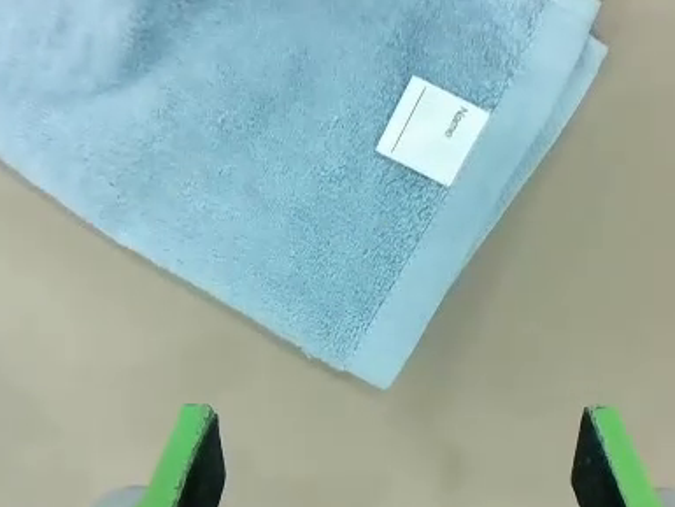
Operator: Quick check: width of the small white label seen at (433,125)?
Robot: The estimated width of the small white label seen at (433,125) is 0.032 m.
